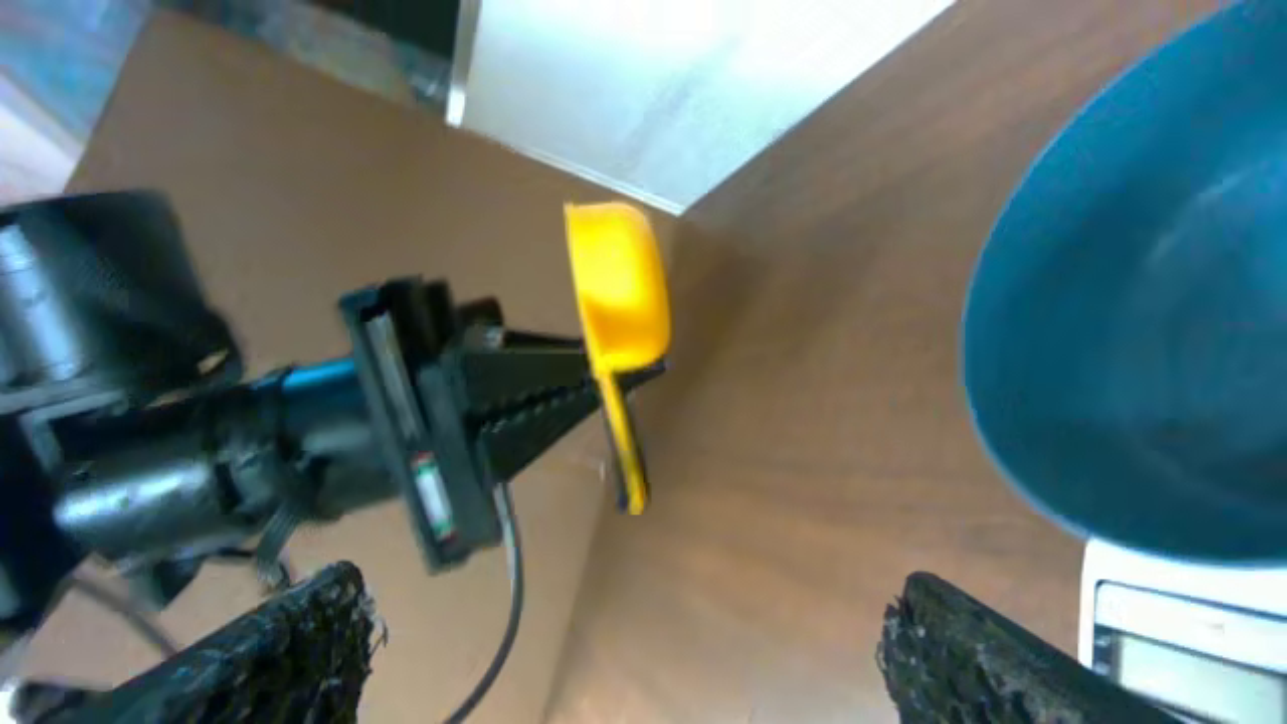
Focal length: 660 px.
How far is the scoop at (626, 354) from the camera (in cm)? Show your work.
Physical span ≈ 2.9 cm
Opposite edges: (587, 361), (669, 347)
Span in pixels = √((669 - 587)² + (361 - 347)²) = 83 px
Depth = focal length × physical span / span in pixels = 660 × 2.9 / 83 = 23.1 cm
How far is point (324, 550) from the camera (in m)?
0.82
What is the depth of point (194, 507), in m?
0.21
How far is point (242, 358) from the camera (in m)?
0.25
